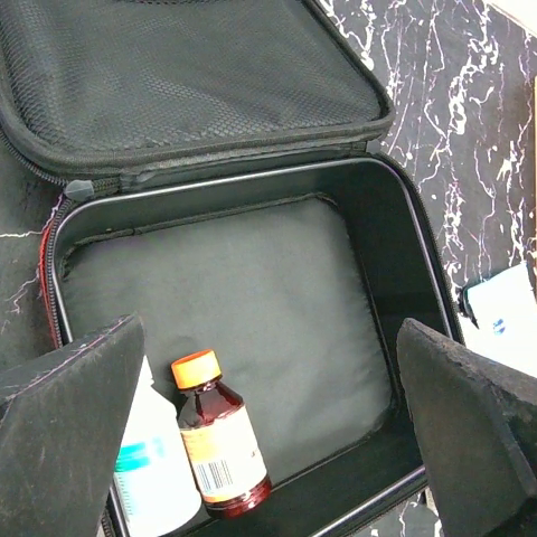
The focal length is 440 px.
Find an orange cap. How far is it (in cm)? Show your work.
Location: (198, 368)
Edge pixels: (174, 376), (217, 362)
Size in the image = √((217 - 174)² + (376 - 362)²) = 45 px
True size ≈ 2.8 cm
Depth = focal length · true size / size in the image = 440 · 2.8 / 45 = 27.4 cm
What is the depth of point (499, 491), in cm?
8.1
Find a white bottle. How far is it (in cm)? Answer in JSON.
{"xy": [159, 495], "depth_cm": 24.6}
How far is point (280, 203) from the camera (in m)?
0.356
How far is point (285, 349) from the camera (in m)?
0.343
